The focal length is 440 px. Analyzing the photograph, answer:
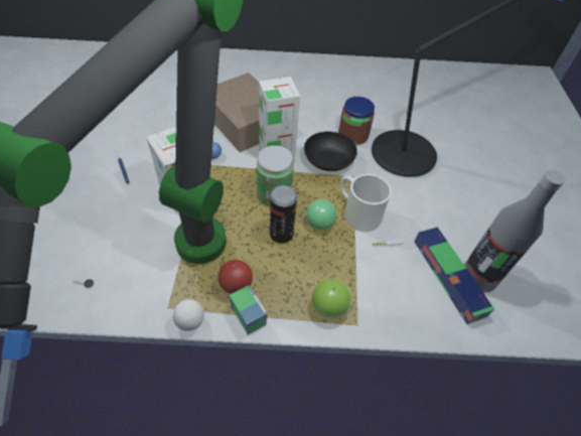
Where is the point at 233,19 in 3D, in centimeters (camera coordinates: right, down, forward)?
(-8.2, -28.4, 62.4)

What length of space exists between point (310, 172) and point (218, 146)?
0.235 m

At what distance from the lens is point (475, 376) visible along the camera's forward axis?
1.487m

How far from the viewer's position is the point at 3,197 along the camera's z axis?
1.616 feet

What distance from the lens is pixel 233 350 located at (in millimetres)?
1494

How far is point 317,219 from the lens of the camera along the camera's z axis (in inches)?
36.39

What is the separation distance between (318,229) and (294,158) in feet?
0.745

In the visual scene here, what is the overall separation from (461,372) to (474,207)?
724mm

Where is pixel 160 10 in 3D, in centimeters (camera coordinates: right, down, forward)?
(-16.7, -26.7, 55.8)

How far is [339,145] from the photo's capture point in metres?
1.123

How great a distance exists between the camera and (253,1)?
1.276 meters

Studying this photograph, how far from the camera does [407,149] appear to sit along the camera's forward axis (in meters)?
1.121

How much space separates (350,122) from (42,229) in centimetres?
74.7

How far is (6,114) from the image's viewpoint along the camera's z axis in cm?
115.4

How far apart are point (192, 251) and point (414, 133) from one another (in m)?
0.662

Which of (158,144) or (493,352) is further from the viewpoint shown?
(158,144)

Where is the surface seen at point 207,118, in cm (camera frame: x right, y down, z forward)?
(-13.1, -15.9, 69.3)

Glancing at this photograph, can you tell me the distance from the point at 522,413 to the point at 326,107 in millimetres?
1149

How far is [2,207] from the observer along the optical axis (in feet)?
1.614
